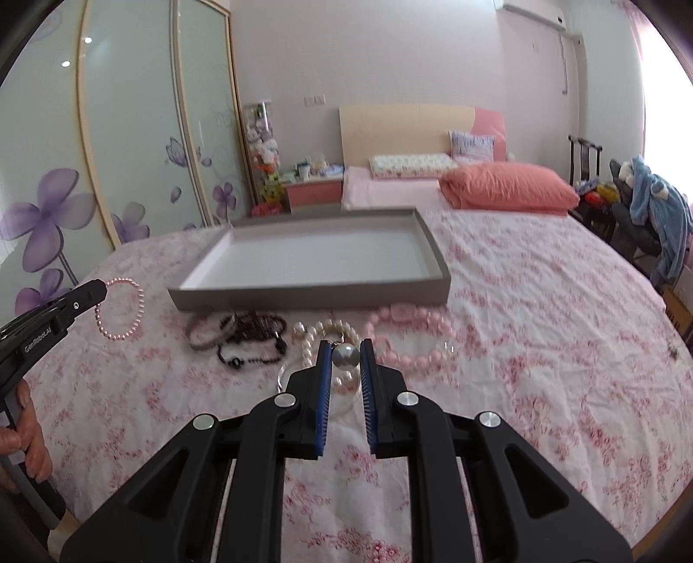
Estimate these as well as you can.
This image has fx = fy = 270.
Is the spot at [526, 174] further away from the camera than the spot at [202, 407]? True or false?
true
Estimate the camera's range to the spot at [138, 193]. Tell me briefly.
Estimated at 37.4 in.
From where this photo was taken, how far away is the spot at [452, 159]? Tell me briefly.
I'd estimate 73.2 in.
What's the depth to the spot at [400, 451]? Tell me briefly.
2.4 in.
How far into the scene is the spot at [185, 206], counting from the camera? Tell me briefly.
Close to 53.3 in.
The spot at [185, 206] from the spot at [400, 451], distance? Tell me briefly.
The distance is about 66.9 in.
